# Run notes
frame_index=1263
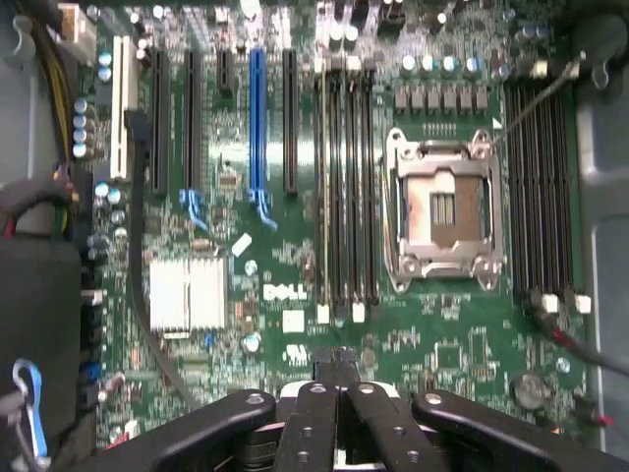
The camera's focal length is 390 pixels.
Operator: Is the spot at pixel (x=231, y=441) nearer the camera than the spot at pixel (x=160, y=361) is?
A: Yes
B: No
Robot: A
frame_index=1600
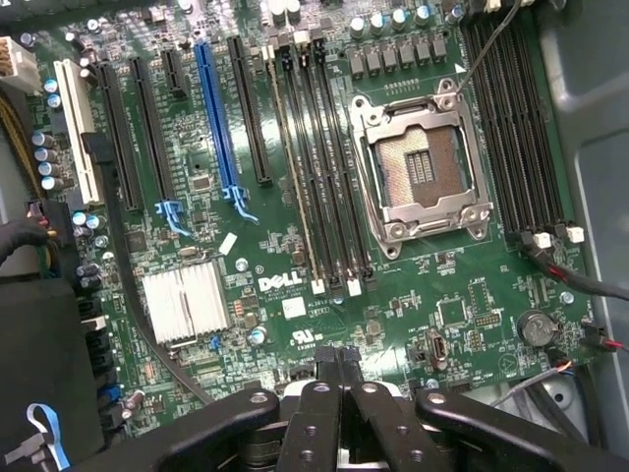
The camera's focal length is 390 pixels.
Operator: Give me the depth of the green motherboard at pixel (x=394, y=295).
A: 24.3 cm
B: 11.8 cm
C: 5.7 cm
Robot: A
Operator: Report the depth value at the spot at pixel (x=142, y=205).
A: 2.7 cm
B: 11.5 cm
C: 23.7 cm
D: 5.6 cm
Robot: C
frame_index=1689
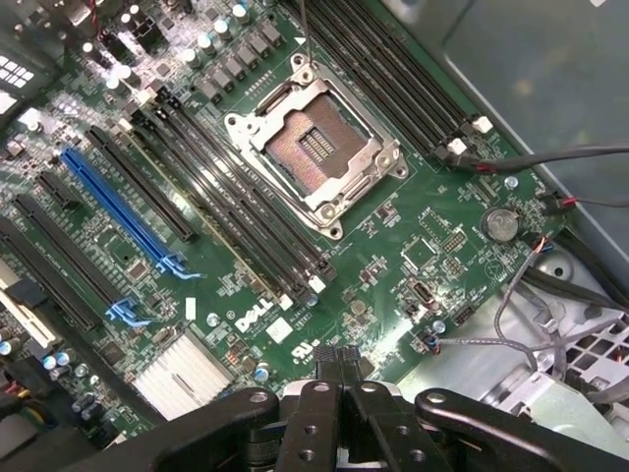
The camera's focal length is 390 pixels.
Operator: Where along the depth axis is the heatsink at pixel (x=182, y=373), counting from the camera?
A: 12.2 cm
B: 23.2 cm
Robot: B
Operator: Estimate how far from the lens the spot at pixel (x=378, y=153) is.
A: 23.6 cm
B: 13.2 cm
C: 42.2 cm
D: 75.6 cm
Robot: A
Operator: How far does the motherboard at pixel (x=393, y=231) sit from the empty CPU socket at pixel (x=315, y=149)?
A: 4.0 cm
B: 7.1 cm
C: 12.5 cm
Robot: B
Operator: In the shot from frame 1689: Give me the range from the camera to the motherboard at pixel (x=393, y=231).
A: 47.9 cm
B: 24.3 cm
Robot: B
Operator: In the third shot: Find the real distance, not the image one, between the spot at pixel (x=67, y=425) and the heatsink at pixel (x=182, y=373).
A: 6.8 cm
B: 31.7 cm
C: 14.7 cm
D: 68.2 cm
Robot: A
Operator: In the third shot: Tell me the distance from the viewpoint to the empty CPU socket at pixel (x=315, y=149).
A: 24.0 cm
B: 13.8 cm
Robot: A
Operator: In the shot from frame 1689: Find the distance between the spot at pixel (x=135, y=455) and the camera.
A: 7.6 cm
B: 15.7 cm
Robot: A
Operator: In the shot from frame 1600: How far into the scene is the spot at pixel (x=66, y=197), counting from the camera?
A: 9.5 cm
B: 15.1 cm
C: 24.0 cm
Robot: C
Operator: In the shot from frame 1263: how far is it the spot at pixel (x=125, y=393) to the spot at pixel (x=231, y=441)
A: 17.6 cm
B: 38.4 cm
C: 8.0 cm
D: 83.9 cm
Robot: A
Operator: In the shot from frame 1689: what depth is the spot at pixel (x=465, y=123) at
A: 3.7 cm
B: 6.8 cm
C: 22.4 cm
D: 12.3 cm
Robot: C
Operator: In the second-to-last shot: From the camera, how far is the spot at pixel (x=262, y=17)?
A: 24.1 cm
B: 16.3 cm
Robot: A
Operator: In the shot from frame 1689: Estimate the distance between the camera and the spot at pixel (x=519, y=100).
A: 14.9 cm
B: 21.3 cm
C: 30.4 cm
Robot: B
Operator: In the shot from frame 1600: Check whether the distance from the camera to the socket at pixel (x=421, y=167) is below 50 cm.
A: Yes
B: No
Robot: A
